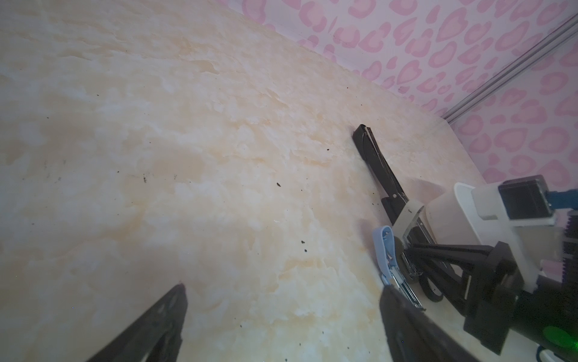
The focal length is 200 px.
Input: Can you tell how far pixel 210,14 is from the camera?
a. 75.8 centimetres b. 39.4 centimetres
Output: b
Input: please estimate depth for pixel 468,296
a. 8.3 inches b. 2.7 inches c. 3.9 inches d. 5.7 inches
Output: a
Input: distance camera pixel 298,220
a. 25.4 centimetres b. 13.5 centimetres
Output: a
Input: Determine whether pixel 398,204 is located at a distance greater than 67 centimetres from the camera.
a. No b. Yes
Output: a
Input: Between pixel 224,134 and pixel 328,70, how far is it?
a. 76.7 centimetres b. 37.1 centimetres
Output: b
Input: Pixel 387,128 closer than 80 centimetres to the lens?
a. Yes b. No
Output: a
